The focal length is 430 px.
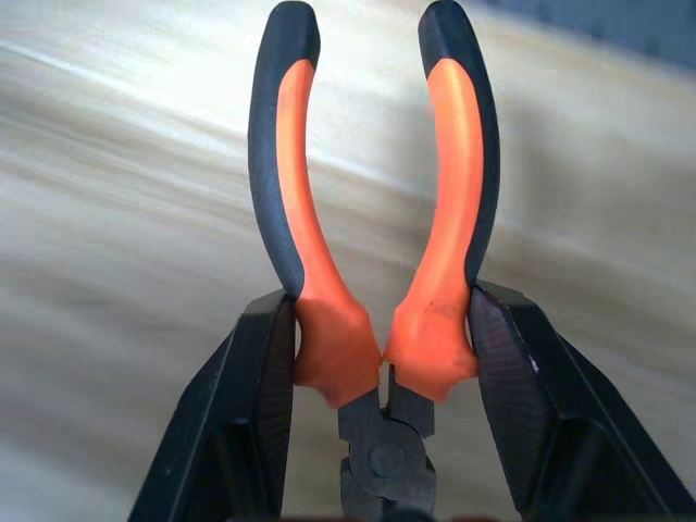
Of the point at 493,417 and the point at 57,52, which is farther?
the point at 57,52

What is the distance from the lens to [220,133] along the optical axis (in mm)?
177

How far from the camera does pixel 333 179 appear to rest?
0.173m

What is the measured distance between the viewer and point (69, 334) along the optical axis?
156mm

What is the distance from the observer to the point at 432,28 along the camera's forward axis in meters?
0.092

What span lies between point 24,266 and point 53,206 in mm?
26

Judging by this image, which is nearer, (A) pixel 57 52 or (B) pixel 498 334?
(B) pixel 498 334

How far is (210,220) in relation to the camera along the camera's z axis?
0.168m

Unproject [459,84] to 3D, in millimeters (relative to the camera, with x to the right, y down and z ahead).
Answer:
(24, -37, 88)

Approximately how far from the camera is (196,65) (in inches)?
7.22

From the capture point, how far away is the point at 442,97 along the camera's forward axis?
9.2 centimetres

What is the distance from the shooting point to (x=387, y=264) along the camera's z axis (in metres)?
0.164

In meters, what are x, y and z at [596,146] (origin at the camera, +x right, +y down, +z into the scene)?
(0.106, -0.048, 0.178)

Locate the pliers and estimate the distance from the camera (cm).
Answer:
(447, 234), 9.0 cm

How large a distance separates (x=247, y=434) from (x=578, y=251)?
0.485 ft

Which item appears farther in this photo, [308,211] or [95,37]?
[95,37]

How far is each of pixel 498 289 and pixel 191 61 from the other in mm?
164

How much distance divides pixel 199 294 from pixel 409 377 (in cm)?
9.8
